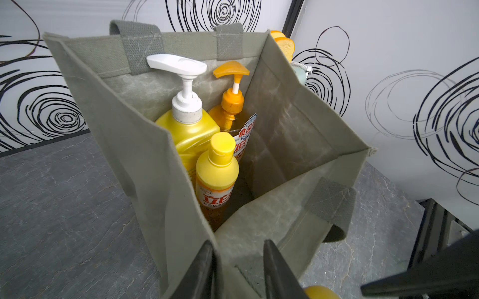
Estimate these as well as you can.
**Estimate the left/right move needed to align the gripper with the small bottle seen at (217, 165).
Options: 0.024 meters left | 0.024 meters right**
0.024 meters left

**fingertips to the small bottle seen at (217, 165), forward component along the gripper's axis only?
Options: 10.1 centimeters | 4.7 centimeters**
10.1 centimeters

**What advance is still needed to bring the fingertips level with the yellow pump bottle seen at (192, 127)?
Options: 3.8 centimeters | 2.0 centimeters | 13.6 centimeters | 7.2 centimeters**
13.6 centimeters

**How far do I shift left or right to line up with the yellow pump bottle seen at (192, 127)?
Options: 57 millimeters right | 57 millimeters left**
57 millimeters left

